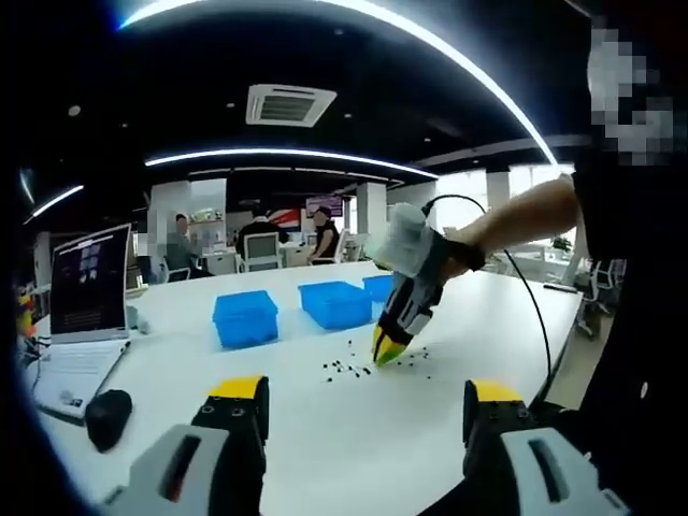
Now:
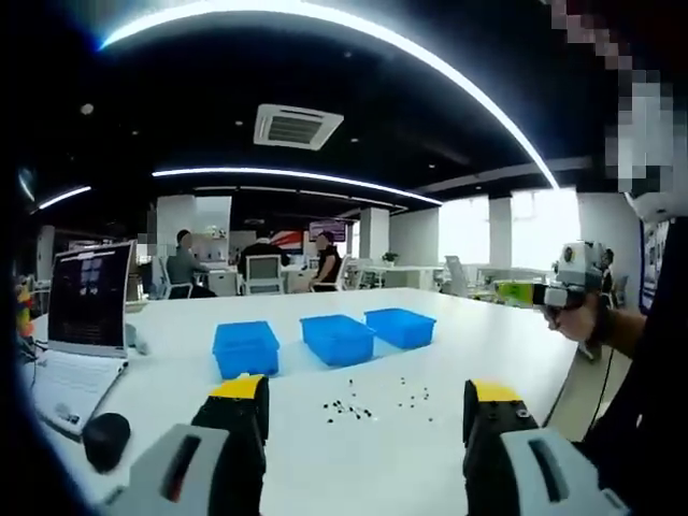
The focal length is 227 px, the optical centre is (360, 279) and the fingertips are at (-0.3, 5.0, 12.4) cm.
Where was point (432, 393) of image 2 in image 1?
[431, 353]
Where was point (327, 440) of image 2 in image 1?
[326, 401]
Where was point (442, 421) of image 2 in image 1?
[440, 379]
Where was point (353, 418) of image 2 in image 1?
[352, 377]
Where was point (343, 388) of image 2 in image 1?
[342, 349]
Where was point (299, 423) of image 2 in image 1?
[298, 384]
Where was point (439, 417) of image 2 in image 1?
[437, 375]
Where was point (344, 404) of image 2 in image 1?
[343, 364]
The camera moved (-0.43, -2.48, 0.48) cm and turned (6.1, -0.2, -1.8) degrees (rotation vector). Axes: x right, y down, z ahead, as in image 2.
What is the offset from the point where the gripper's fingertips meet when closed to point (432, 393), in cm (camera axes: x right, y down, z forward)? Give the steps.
Match in image 1: (431, 353)
Lens distortion: too large to triangulate
Depth ≈ 30.6 cm
Right of the camera ≈ 11.2 cm
Down from the camera ≈ 17.7 cm
Offset = (right, down, depth) - fingertips = (11.2, 17.7, 30.6) - (-0.3, 5.0, 12.4) = (11.5, 12.7, 18.2) cm
If I closed now, would that point be between the fingertips? no
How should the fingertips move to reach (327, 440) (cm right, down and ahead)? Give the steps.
Match in image 1: (326, 401)
Lens distortion: too large to triangulate
Depth ≈ 20.9 cm
Right of the camera ≈ -3.7 cm
Down from the camera ≈ 18.2 cm
Offset = (right, down, depth) - fingertips = (-3.7, 18.2, 20.9) - (-0.3, 5.0, 12.4) = (-3.4, 13.2, 8.5) cm
If I closed now, would that point be between the fingertips? no
